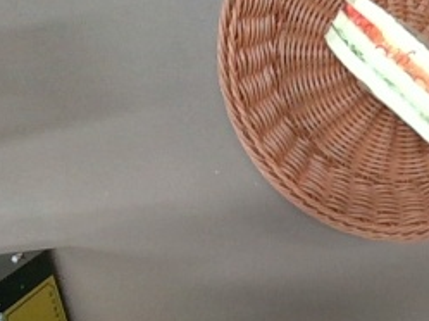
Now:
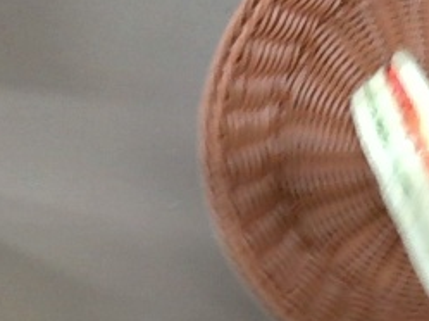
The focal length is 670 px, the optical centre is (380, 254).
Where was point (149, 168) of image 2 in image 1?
[189, 149]
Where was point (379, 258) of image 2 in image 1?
[386, 153]
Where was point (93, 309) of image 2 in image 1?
[182, 276]
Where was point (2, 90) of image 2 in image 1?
[59, 129]
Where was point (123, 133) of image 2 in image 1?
[161, 130]
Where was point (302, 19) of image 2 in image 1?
out of view
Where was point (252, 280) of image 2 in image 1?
[299, 198]
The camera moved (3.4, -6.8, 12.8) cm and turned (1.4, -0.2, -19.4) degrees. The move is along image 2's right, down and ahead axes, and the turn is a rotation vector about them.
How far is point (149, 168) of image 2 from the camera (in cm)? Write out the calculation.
In image 1: (189, 149)
Lens distortion: small
With the camera's turn undone = (189, 149) rotated by (-1.4, 0.2, 19.4) degrees = (235, 109)
Parallax in x = 235 - 149 = 86 px
Pixels from centre = 235 - 380 = -145 px
Depth = (focal length * move right - pixels from centre * move ahead) / parallax = (670 * 3.4 - (-145) * 12.8) / 86 = (2278 - (-1856)) / 86 = 4134 / 86 = 48.1 cm
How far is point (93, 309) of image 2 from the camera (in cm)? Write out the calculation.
In image 1: (182, 276)
Lens distortion: small
With the camera's turn undone = (182, 276) rotated by (-1.4, 0.2, 19.4) degrees = (186, 225)
Parallax in x = 186 - 93 = 93 px
Pixels from centre = 186 - 380 = -194 px
Depth = (focal length * move right - pixels from centre * move ahead) / parallax = (670 * 3.4 - (-194) * 12.8) / 93 = (2278 - (-2483.2)) / 93 = 4761.2 / 93 = 51.2 cm
